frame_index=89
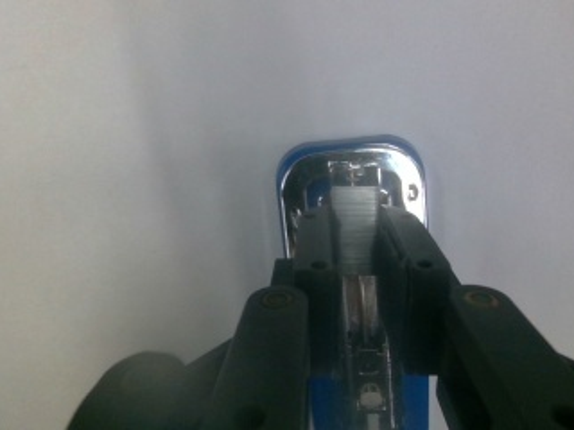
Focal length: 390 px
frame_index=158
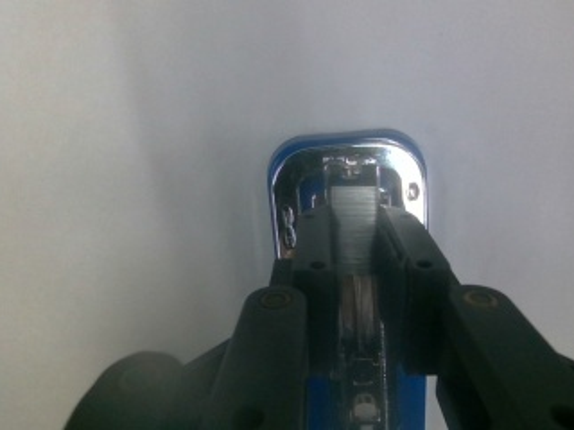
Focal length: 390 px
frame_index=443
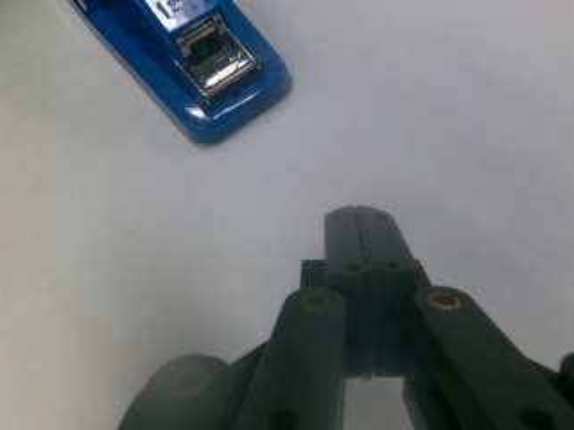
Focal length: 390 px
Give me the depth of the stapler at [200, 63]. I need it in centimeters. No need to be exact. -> 15
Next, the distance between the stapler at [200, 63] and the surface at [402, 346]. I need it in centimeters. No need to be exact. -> 13
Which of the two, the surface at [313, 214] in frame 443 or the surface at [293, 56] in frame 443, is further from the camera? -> surface at [293, 56] in frame 443
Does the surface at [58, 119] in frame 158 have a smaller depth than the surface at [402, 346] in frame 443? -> no
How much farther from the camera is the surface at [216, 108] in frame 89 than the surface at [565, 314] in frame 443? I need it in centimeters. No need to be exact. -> 3
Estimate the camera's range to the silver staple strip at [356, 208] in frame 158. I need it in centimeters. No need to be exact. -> 10
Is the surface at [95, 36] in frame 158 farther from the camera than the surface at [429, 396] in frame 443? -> yes
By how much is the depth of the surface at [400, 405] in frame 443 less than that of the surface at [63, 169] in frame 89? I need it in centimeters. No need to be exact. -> 5
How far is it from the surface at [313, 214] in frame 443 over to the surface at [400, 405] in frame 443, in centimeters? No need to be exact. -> 7
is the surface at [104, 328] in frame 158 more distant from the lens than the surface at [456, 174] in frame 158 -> yes
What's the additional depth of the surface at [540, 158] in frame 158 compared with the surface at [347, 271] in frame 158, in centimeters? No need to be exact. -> 4
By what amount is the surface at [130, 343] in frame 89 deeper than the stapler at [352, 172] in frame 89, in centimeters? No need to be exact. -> 4
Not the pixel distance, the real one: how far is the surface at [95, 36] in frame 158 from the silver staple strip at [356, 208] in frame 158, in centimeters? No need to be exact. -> 12
